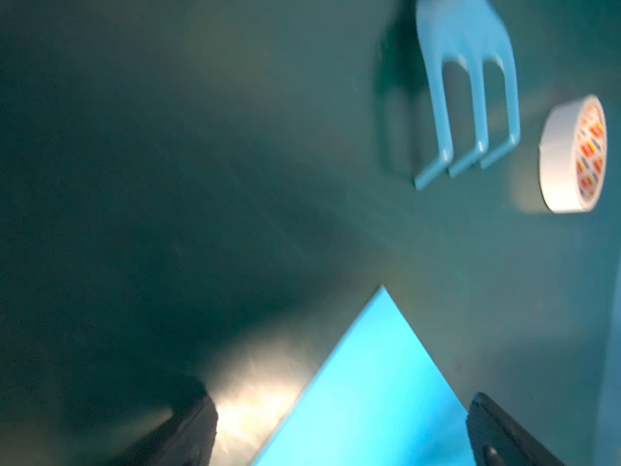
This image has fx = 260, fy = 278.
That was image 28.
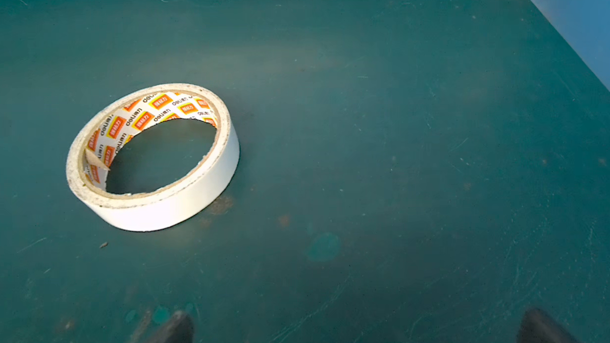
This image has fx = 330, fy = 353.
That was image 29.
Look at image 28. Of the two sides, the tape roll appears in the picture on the right.
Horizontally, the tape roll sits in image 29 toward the left.
